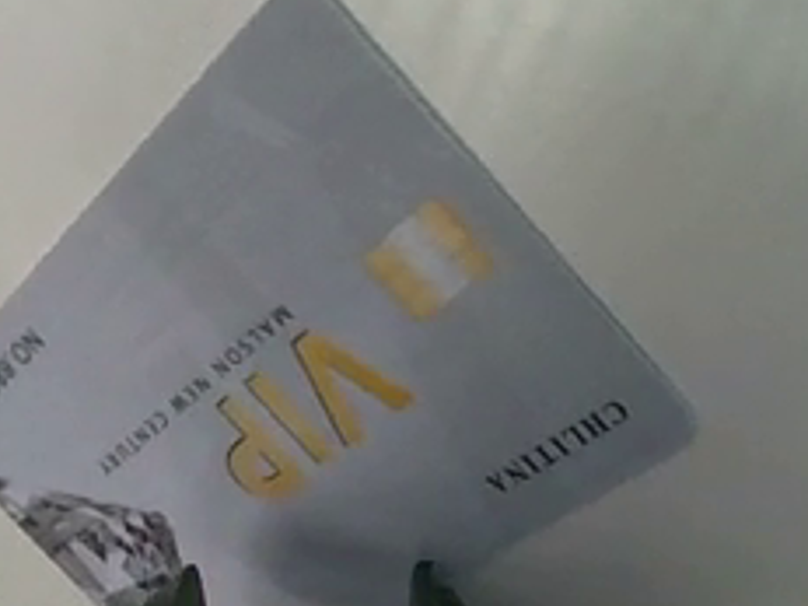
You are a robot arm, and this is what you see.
I need the width of the card.
Answer:
Roughly 5.4 centimeters
